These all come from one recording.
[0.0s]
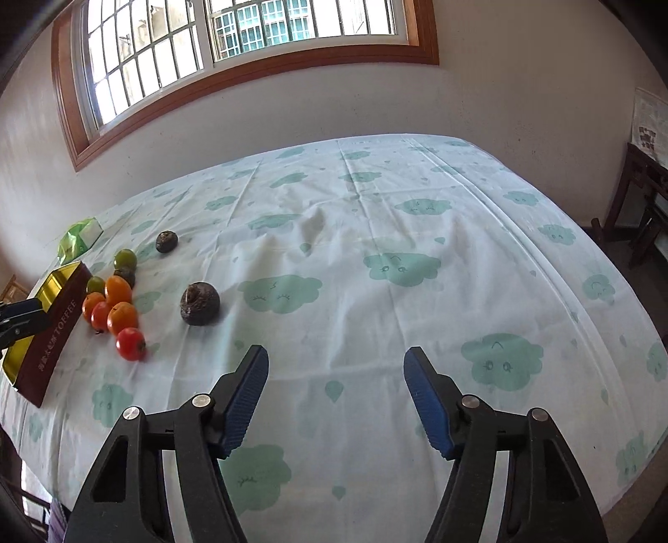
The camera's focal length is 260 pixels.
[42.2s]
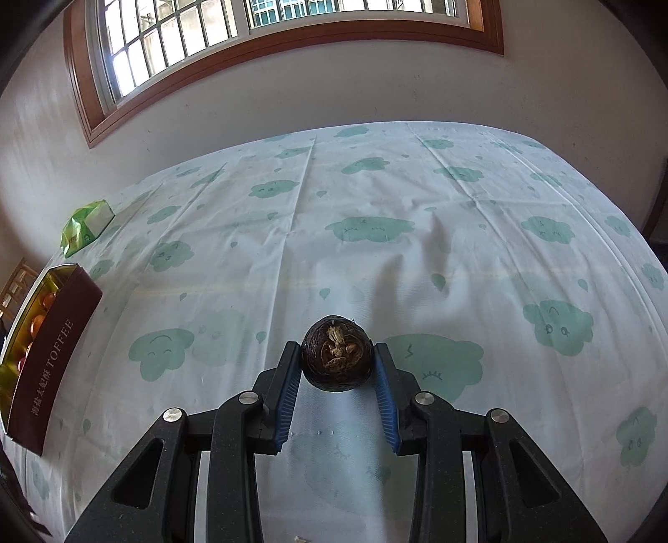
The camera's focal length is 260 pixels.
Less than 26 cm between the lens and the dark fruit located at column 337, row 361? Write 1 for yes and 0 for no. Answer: 1
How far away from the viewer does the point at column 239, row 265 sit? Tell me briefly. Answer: 20.4 cm from the camera.
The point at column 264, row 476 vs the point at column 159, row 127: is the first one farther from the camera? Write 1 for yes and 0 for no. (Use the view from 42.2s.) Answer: 0
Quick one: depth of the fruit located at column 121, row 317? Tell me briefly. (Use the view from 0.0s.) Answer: The depth is 18.8 cm.
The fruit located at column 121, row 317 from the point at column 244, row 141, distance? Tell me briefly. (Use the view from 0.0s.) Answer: Best guess: 75.5 cm.
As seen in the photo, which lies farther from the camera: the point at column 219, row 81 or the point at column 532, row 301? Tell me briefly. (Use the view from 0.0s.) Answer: It would be the point at column 219, row 81.
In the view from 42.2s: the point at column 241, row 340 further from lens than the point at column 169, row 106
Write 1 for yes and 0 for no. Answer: 0
